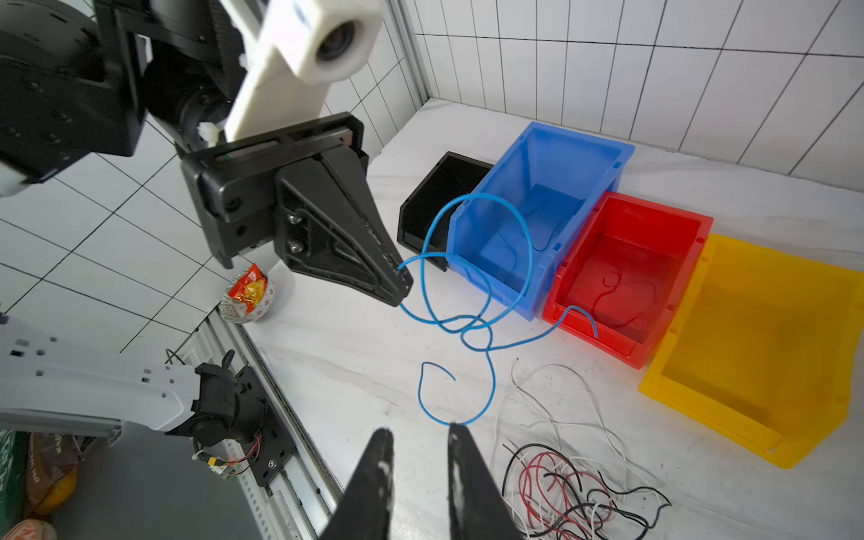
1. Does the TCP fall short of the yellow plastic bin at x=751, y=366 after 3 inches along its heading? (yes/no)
yes
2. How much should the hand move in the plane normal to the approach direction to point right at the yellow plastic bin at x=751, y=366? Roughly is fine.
14 inches to the right; 6 inches down
